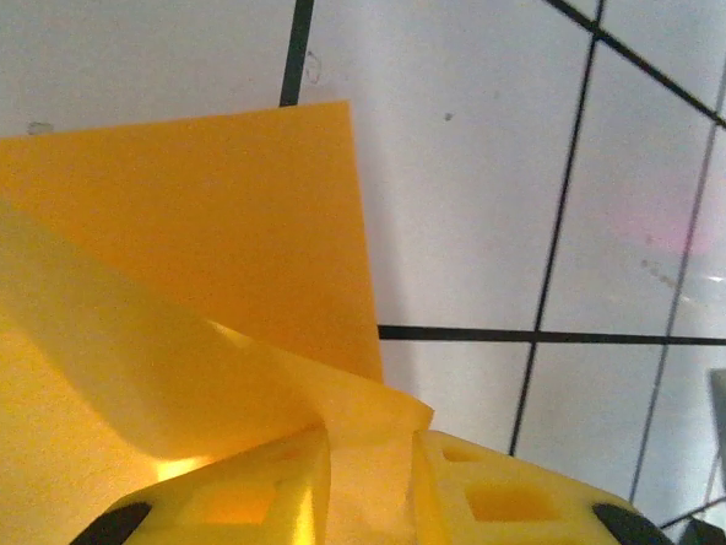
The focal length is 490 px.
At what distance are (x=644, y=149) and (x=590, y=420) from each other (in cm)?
10.7

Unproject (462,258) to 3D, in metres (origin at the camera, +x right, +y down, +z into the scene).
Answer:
(0.028, -0.004, 0.136)

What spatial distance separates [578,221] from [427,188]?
0.070 metres

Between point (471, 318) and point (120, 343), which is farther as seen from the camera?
point (471, 318)

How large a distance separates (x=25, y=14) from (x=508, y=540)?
101 mm

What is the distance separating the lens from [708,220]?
0.733 ft

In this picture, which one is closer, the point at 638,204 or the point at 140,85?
the point at 140,85

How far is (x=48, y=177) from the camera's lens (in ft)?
0.256

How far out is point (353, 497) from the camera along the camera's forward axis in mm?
113

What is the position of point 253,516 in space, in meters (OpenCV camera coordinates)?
(-0.017, 0.037, 0.073)

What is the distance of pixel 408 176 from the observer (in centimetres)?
12.0

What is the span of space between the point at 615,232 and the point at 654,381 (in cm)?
8.5

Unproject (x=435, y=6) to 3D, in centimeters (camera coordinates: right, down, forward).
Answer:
(1.8, -6.4, 11.7)

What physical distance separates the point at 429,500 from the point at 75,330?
0.064m

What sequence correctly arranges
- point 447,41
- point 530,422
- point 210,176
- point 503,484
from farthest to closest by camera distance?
point 530,422
point 447,41
point 210,176
point 503,484

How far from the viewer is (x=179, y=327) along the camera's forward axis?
90 millimetres

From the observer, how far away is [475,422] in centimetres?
15.0

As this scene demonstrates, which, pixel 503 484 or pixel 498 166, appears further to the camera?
pixel 498 166

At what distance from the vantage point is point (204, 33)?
0.089 m

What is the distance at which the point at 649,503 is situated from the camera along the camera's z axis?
0.238 meters

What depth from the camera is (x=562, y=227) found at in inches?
6.30

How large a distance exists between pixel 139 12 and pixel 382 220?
6.4cm

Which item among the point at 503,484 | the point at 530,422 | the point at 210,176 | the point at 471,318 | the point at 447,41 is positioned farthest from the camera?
the point at 530,422
